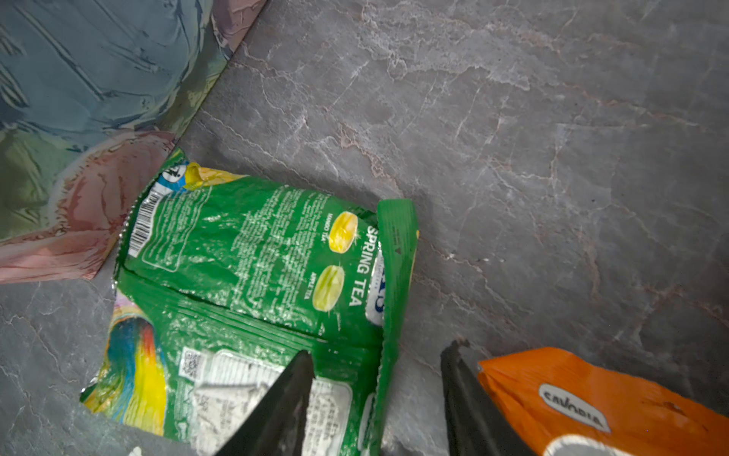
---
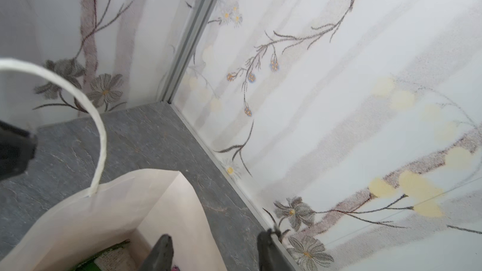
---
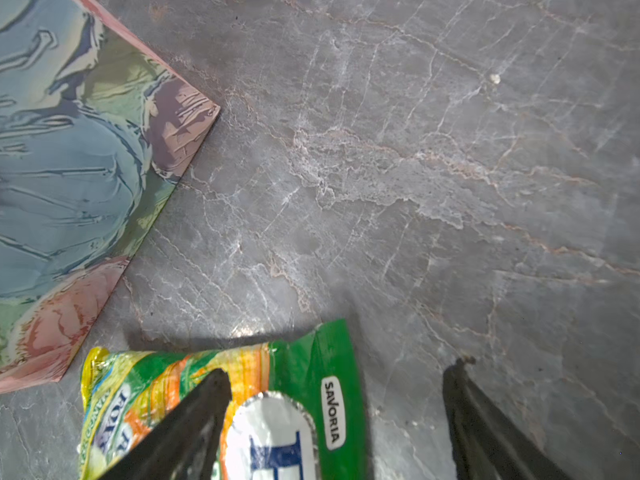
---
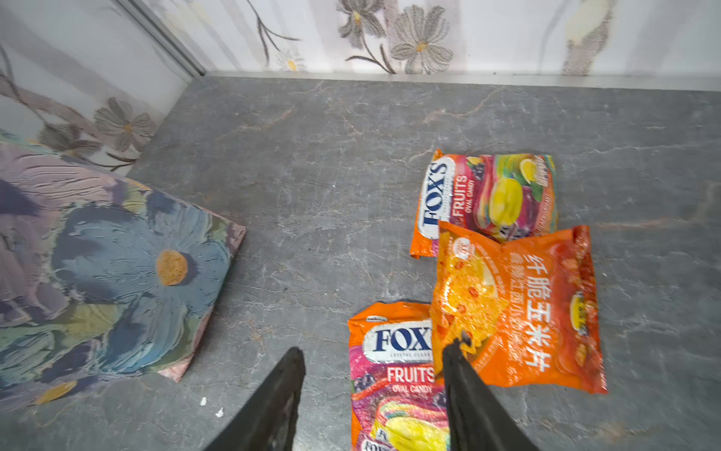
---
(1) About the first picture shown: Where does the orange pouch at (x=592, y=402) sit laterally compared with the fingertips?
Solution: right by 8.3 centimetres
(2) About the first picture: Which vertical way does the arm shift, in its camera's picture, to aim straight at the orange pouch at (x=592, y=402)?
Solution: down
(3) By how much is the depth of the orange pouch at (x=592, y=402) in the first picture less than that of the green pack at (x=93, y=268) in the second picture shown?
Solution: 18.7 centimetres
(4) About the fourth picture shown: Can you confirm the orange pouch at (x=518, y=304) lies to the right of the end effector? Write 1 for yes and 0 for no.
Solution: 1
